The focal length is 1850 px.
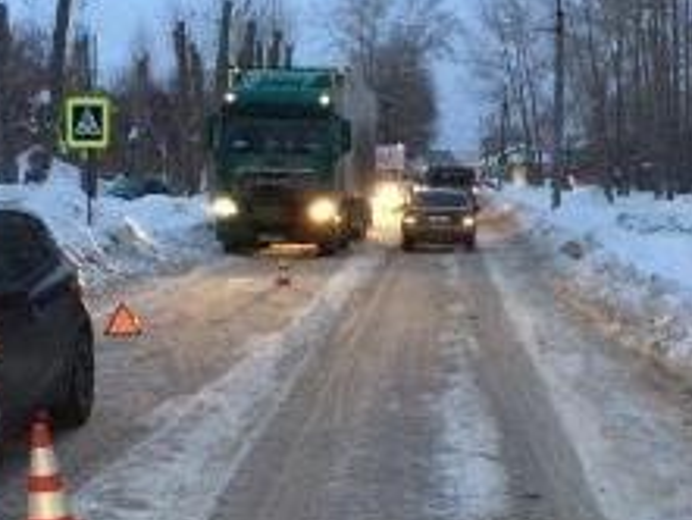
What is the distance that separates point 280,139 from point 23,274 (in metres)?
24.3

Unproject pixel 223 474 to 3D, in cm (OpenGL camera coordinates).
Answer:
(-63, -111, -954)

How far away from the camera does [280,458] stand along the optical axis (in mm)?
10102

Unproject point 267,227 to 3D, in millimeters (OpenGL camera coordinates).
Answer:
(-1455, 610, -34428)

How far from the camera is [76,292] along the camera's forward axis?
11.7 m

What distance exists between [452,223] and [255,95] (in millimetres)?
5824

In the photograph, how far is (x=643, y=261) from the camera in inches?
1021

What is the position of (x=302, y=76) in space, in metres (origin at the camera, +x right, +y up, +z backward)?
(-0.84, 3.51, -35.51)

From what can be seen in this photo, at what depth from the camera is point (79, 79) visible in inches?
2817

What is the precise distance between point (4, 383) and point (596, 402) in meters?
4.59

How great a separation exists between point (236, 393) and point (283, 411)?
986mm

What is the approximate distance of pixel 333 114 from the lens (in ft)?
115

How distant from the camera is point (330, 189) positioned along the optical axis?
34.7m

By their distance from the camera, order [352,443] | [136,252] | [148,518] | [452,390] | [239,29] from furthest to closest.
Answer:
1. [239,29]
2. [136,252]
3. [452,390]
4. [352,443]
5. [148,518]

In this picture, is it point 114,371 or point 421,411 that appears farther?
point 114,371

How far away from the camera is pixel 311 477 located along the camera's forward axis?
31.2ft

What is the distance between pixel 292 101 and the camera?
3481 centimetres

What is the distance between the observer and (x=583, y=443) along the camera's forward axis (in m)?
10.7

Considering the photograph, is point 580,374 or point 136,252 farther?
point 136,252

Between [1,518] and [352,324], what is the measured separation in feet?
35.2

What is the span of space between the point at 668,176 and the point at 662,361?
50.9 meters

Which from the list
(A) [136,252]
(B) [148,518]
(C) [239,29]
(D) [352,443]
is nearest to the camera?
(B) [148,518]

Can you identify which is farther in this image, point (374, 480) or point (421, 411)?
point (421, 411)
